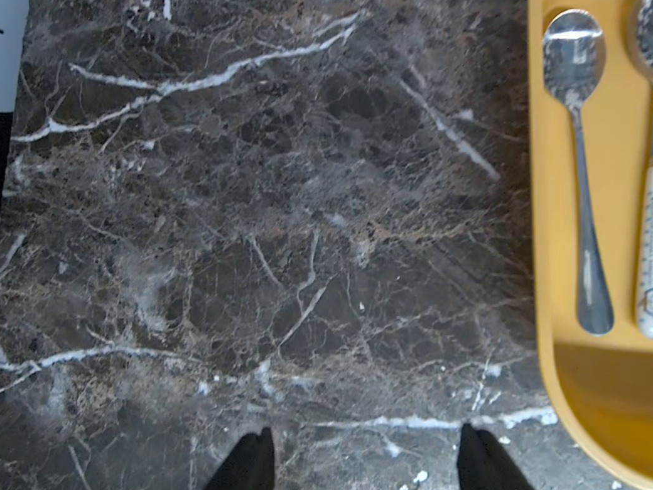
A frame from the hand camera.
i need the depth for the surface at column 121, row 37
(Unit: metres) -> ~0.324 m
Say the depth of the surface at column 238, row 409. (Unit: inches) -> ~11.0 in
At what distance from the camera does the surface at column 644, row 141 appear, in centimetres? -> ~21.3 cm
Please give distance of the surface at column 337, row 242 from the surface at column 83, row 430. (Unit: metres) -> ~0.212 m
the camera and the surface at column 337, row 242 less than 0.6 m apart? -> yes
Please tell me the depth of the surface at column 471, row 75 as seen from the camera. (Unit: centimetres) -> ~24.7 cm
